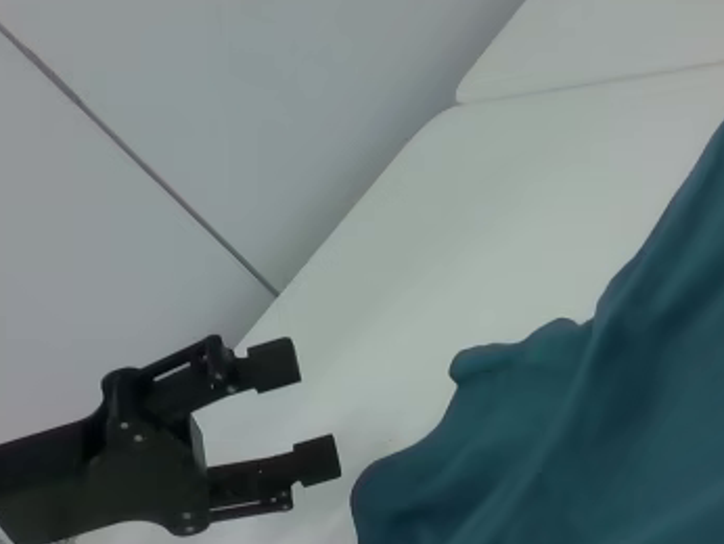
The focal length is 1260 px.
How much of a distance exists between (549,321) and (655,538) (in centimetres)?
16.7

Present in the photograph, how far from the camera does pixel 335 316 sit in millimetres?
762

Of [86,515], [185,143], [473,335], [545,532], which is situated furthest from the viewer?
[185,143]

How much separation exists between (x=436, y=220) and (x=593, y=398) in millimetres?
278

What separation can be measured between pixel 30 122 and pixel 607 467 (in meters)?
0.487

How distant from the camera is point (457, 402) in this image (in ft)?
1.890

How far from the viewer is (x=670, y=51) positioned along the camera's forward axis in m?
0.685

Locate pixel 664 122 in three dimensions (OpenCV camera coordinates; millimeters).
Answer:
(147, -73, 630)

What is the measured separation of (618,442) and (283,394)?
30.3 centimetres

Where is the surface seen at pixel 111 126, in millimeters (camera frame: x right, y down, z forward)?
(-167, -97, 834)

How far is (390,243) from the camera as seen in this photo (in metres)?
0.779

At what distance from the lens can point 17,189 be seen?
80.7 centimetres

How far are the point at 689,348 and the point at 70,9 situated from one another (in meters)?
0.496

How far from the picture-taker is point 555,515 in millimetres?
462

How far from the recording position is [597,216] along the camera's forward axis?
0.612 metres

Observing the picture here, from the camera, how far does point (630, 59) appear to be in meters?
0.712

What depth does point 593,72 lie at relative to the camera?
737 mm

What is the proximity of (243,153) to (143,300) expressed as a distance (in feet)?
0.409

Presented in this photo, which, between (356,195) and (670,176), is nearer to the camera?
(670,176)

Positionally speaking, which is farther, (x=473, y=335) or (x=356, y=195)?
(x=356, y=195)

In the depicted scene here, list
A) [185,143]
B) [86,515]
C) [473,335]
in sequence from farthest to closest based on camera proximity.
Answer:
[185,143] > [473,335] > [86,515]

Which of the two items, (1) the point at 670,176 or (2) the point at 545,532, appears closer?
(2) the point at 545,532

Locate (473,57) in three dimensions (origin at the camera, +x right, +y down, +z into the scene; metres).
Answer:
(0.084, -0.162, 0.962)
